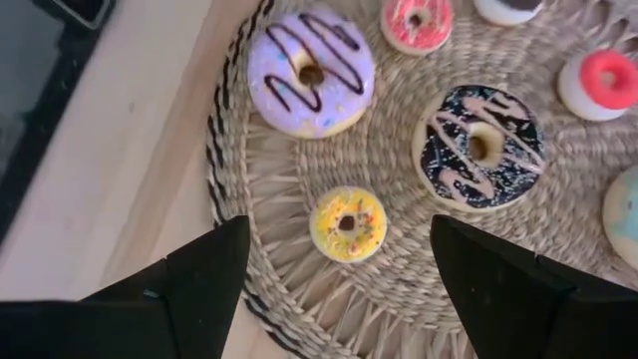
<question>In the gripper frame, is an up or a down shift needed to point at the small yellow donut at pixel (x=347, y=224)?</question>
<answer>down</answer>
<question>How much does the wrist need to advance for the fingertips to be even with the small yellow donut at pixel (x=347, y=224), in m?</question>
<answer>0.088 meters</answer>
